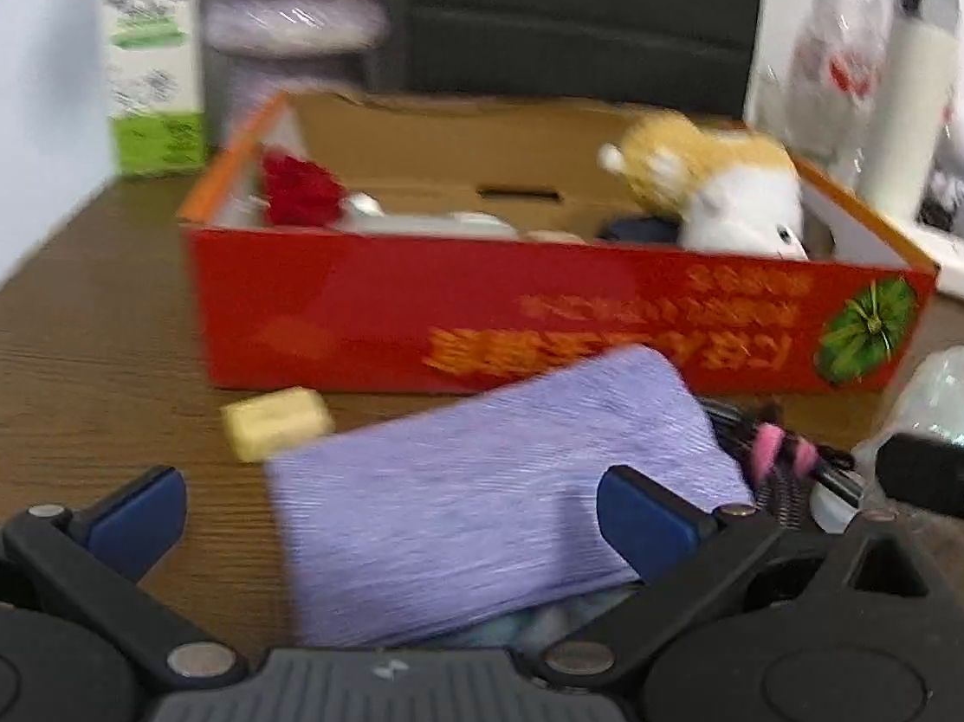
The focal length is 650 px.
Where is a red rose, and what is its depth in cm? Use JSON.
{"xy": [300, 188], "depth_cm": 27.3}
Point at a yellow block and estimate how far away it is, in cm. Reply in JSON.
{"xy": [279, 422], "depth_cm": 22.1}
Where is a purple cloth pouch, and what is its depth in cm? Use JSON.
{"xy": [487, 478], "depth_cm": 17.8}
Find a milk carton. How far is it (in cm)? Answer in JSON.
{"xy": [149, 36], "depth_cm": 42.3}
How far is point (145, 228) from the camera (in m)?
0.391
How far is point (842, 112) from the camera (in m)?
0.450
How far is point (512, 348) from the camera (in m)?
0.238
